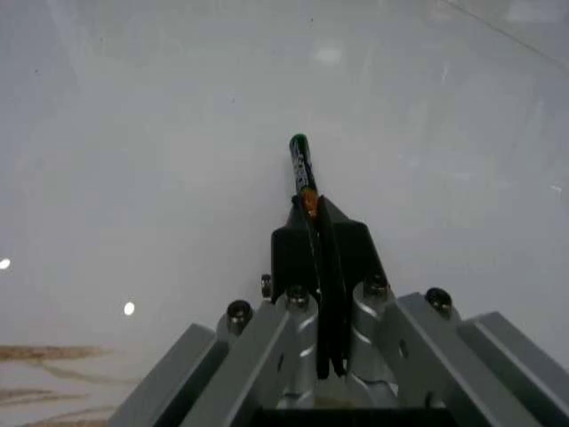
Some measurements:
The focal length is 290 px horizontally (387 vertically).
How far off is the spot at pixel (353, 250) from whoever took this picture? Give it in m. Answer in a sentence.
Along the camera's viewing axis, the spot at pixel (353, 250) is 0.104 m out.
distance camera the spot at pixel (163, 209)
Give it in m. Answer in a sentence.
The distance from the camera to the spot at pixel (163, 209) comes out to 0.138 m.
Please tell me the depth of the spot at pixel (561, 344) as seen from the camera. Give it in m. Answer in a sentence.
The camera is separated from the spot at pixel (561, 344) by 0.103 m.
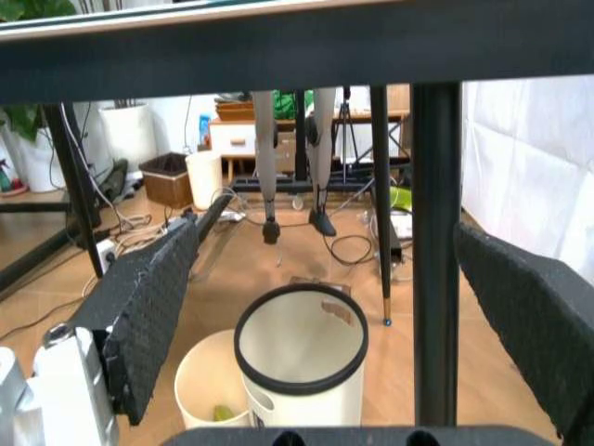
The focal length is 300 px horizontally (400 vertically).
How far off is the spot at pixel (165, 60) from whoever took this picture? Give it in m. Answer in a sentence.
Along the camera's viewing axis, the spot at pixel (165, 60) is 0.235 m out.
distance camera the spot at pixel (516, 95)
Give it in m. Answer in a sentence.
The distance from the camera to the spot at pixel (516, 95) comes out to 1.268 m.
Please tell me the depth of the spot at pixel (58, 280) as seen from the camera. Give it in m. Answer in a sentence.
The camera is separated from the spot at pixel (58, 280) by 1.532 m.
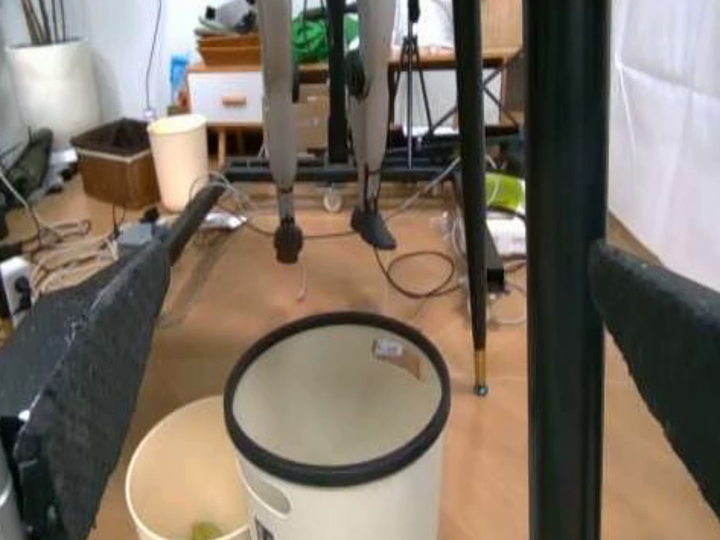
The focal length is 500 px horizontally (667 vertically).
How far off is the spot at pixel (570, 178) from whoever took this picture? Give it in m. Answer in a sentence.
Along the camera's viewing axis, the spot at pixel (570, 178) is 0.305 m out.
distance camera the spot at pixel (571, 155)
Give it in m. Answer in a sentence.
The distance from the camera to the spot at pixel (571, 155) comes out to 0.299 m.
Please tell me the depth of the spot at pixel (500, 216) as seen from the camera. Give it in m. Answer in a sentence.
The camera is separated from the spot at pixel (500, 216) by 1.936 m.
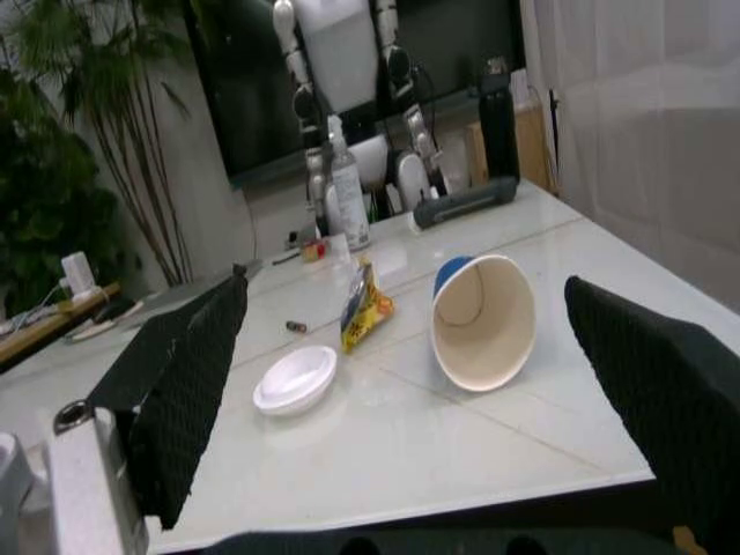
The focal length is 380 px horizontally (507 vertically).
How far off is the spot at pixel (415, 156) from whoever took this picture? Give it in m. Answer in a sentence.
Along the camera's viewing axis, the spot at pixel (415, 156) is 1.157 m out.
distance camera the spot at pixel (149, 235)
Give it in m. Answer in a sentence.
The distance from the camera to the spot at pixel (149, 235) comes out to 2.533 m.
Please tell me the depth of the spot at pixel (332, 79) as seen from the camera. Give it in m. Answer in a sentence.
The camera is separated from the spot at pixel (332, 79) by 1.076 m.
